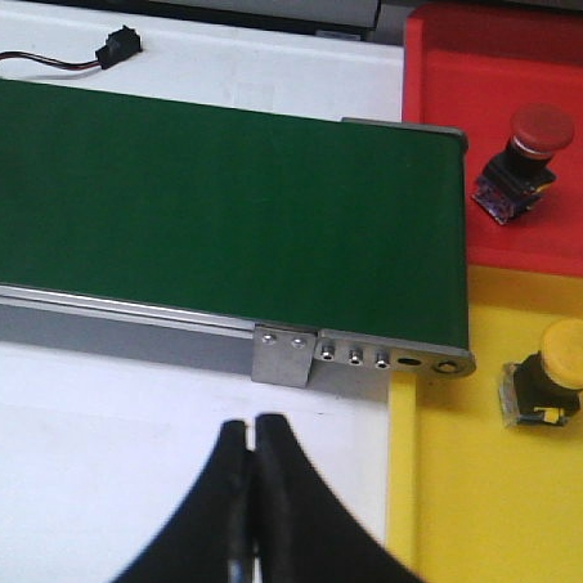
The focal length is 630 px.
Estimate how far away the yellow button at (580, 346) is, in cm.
32.4
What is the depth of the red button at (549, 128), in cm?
36.6
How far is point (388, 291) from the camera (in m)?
0.335
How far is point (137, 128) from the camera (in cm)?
39.5
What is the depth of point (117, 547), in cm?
33.5
